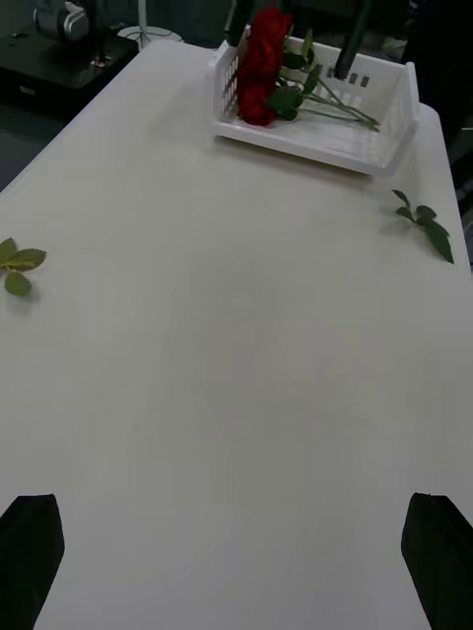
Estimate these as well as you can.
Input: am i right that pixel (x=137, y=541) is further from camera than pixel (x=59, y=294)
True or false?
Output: False
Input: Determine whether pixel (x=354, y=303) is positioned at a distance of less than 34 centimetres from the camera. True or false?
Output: False
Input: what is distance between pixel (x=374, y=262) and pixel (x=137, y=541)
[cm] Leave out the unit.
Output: 47.8
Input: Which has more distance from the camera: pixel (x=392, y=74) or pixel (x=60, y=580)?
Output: pixel (x=392, y=74)
